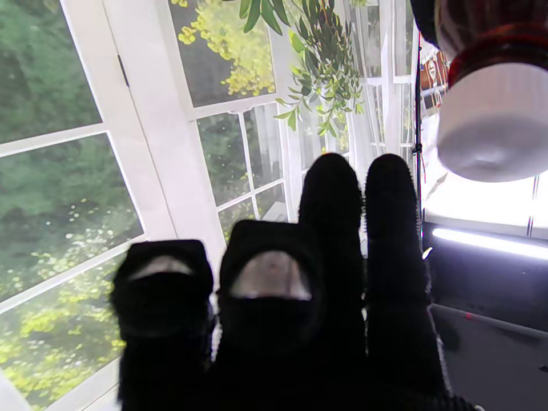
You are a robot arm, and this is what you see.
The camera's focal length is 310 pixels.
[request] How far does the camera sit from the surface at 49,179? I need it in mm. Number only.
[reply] 398
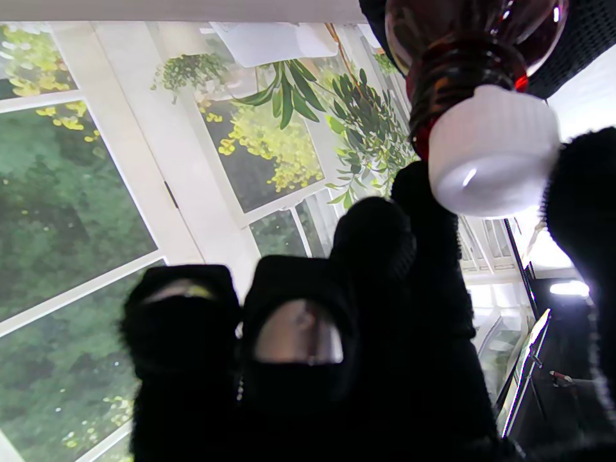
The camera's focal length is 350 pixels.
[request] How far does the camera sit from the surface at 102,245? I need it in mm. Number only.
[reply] 435
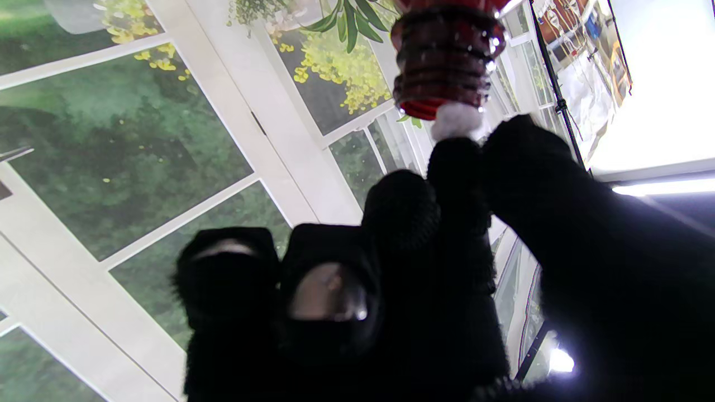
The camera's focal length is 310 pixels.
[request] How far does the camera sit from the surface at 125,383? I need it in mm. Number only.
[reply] 362
